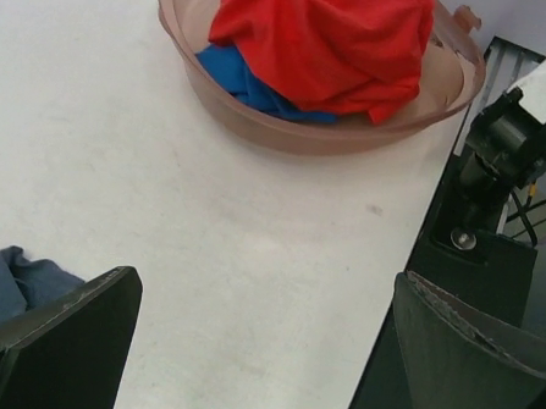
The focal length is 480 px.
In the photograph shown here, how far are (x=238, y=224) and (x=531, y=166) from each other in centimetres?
31.1

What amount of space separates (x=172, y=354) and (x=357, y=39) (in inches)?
15.10

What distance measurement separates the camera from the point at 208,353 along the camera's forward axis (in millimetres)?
464

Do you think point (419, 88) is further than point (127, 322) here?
Yes

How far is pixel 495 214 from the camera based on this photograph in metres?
0.565

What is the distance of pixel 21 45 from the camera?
26.50 inches

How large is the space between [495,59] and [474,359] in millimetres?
761

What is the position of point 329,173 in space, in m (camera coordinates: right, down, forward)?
(0.069, -0.037, 0.594)

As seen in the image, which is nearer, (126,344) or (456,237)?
(126,344)

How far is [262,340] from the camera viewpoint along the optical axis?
0.476 m

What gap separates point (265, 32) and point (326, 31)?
0.218ft

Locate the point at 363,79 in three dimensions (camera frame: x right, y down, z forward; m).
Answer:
(0.106, -0.145, 0.567)

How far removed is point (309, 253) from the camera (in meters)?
0.533

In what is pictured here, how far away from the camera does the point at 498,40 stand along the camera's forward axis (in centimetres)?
76.0

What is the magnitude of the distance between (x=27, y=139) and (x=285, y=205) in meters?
0.322

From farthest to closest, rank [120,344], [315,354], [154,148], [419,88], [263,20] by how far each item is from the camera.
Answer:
[419,88] > [154,148] > [263,20] > [315,354] > [120,344]

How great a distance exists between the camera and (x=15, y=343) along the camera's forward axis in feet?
0.279

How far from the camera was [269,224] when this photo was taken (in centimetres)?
54.8

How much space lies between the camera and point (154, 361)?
1.495 feet

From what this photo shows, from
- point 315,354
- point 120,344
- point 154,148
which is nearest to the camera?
point 120,344

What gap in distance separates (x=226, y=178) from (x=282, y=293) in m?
0.158

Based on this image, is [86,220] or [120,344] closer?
[120,344]

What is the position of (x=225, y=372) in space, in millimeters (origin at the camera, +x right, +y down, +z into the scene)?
(-46, 162, 455)
